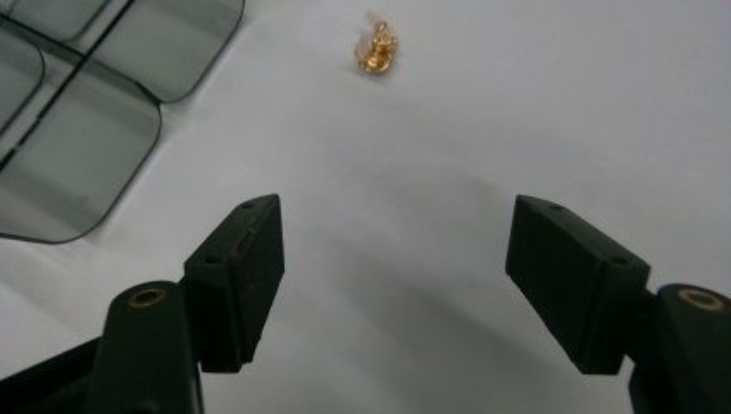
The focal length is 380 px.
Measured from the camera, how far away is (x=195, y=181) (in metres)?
0.142

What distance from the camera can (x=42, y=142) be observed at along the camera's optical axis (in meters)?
0.148

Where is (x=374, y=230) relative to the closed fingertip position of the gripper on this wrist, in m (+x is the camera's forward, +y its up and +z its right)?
(0.023, 0.000, -0.005)

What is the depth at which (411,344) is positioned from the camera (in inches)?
4.95

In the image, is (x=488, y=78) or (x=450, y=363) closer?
(x=450, y=363)

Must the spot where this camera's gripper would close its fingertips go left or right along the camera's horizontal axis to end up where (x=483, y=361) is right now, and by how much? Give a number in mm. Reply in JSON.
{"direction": "right", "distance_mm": 31}

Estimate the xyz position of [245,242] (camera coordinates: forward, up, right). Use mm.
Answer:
(74, -7, -23)

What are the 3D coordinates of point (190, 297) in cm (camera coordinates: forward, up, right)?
(6.6, -1.6, -3.1)

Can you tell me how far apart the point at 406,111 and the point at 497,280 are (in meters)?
0.072

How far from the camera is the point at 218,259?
68mm

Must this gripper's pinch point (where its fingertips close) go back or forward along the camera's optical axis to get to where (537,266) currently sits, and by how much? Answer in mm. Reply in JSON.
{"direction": "back", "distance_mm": 25}

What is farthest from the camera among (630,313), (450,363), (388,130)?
(388,130)

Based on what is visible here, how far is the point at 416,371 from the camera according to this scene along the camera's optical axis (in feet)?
0.405

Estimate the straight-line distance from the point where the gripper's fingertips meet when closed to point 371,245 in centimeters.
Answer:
2.3

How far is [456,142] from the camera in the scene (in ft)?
0.468

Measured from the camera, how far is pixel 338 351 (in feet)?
0.413

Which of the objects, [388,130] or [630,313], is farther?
[388,130]

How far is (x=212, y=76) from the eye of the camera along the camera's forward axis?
153 millimetres

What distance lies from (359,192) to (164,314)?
8.8 cm

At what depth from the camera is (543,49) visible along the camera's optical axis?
151 mm

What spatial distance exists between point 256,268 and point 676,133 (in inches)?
6.32

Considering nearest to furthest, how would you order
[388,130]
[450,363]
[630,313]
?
1. [630,313]
2. [450,363]
3. [388,130]

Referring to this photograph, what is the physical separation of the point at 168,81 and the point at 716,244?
21.5cm

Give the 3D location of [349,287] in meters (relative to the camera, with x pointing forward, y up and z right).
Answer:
(0.131, -0.028, -0.005)

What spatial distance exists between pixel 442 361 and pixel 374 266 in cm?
3.8

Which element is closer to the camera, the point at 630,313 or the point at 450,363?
the point at 630,313
